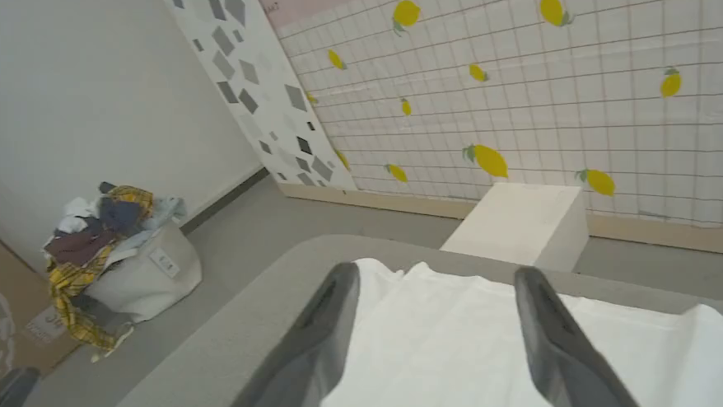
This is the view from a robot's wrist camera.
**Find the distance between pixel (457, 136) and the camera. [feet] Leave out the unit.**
3.2

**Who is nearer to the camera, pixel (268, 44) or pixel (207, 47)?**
pixel (268, 44)

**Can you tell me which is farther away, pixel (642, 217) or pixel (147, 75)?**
pixel (147, 75)

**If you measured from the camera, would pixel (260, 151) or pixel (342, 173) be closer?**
pixel (342, 173)

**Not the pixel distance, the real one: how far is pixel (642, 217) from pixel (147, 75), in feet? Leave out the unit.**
6.2

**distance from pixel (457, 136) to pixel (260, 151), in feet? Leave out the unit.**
3.3

